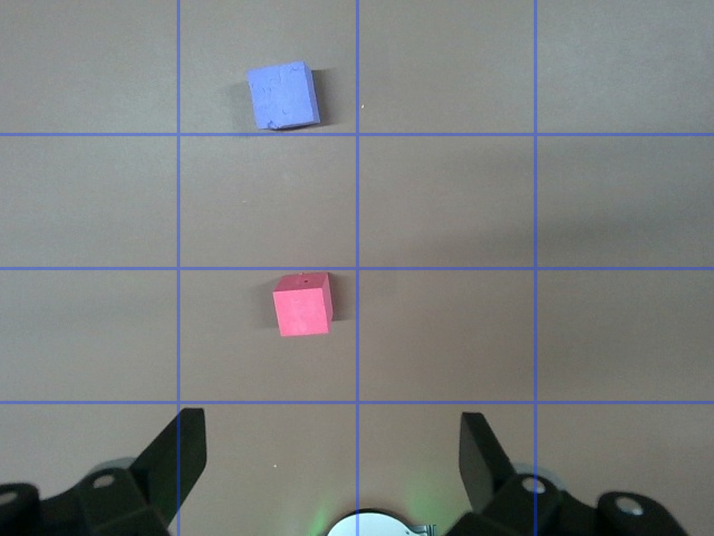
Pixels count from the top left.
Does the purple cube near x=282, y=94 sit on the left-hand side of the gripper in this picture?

yes

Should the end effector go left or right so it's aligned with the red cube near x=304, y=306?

left

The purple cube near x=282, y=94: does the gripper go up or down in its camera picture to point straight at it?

up

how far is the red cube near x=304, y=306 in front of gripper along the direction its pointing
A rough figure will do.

35cm

